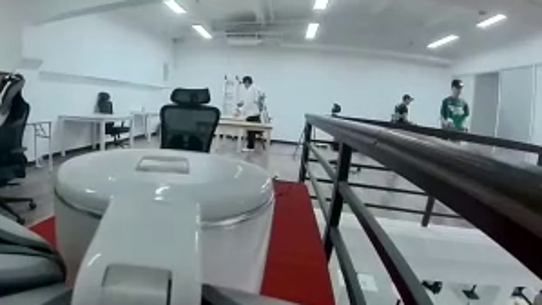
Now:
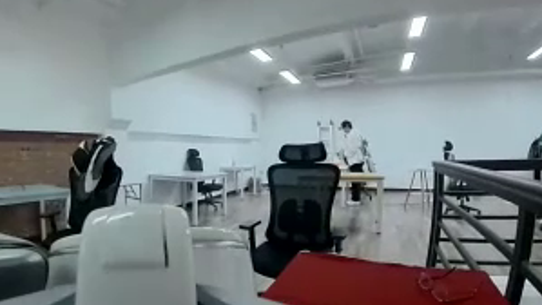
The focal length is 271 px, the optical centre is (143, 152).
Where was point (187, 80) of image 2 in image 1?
[102, 25]
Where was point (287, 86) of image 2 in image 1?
[199, 39]
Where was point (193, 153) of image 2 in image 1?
[103, 96]
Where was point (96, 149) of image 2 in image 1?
[5, 85]
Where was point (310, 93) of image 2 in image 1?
[221, 48]
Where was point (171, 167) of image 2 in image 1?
[82, 109]
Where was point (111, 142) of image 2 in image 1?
[19, 78]
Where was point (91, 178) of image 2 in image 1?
[0, 114]
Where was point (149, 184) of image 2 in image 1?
[59, 123]
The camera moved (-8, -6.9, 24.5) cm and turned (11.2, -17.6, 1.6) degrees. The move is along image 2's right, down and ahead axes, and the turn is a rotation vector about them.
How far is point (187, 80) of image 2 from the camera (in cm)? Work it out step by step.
In image 1: (102, 25)
Lens distortion: too large to triangulate
Depth by eye: about 464.1 cm
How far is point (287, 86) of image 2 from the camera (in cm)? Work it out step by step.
In image 1: (199, 39)
Lens distortion: too large to triangulate
Depth by eye: about 531.6 cm
